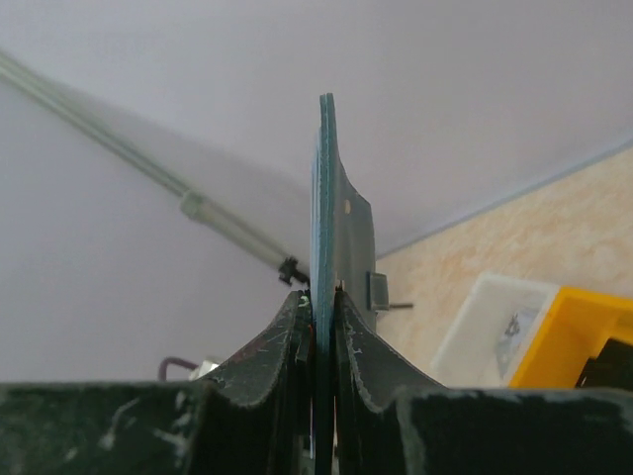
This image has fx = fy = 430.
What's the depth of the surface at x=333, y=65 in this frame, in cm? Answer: The range from the camera to the surface at x=333, y=65 is 65.1 cm.
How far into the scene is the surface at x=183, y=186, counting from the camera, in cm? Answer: Looking through the camera, the surface at x=183, y=186 is about 100.2 cm away.
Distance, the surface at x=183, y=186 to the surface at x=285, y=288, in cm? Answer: A straight line from the surface at x=183, y=186 to the surface at x=285, y=288 would be 34.8 cm long.
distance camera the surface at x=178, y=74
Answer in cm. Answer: Measured from the camera, the surface at x=178, y=74 is 76.0 cm away.
